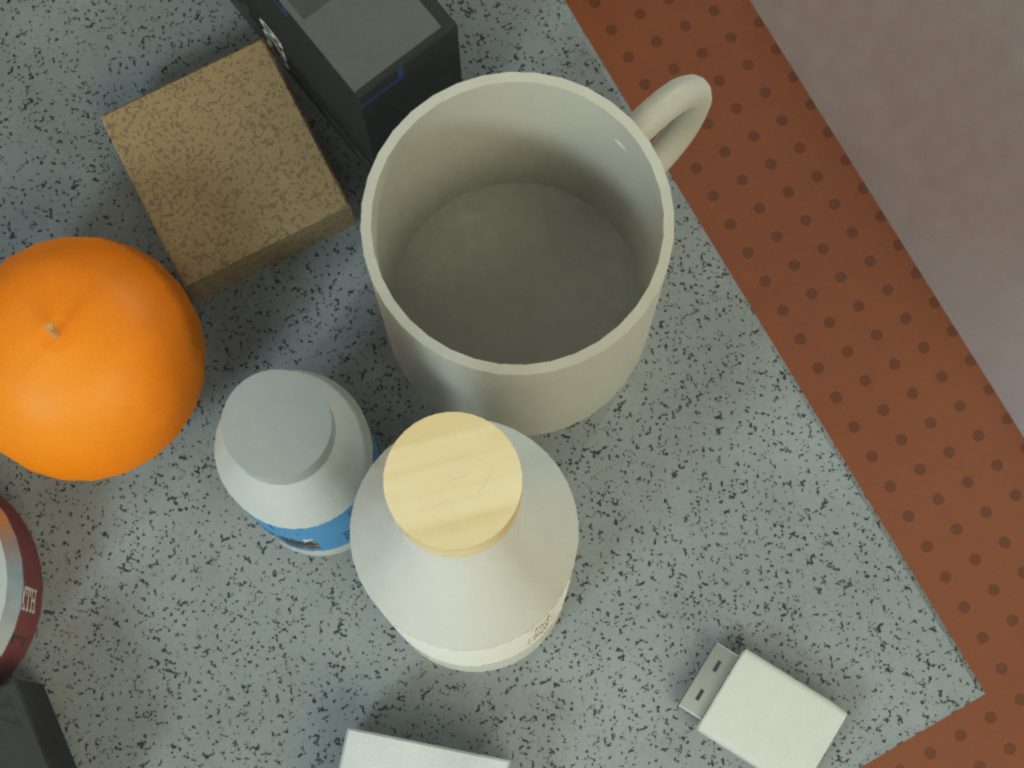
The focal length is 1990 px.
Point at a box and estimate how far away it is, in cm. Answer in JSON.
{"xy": [228, 170], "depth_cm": 65.6}
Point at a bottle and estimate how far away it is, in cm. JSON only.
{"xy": [295, 457], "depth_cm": 53.6}
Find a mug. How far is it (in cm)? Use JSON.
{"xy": [525, 242], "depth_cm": 67.3}
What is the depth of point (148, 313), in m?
0.608
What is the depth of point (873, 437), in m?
1.363
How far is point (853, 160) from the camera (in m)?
1.394
